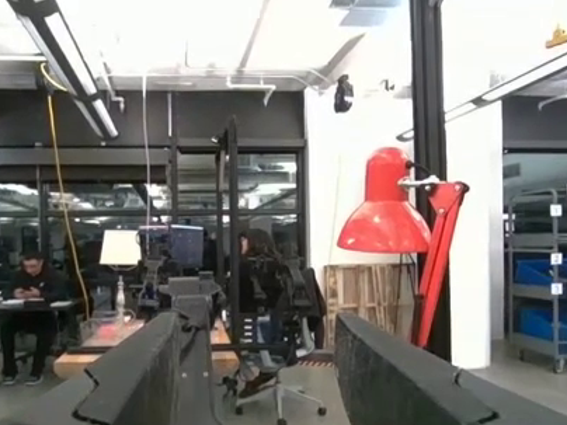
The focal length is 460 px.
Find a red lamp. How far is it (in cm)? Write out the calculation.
Location: (385, 229)
Endpoints: (341, 230), (447, 258)
Size in the image = √((447 − 341)² + (258 − 230)²) = 110 px
Physical size ≈ 13.5 cm
Distance from the camera = focal length × physical size ÷ size in the image = 460 × 13.5 ÷ 110 = 56.5 cm
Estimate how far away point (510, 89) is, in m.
3.224
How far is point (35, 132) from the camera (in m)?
5.051
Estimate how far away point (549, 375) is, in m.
4.124
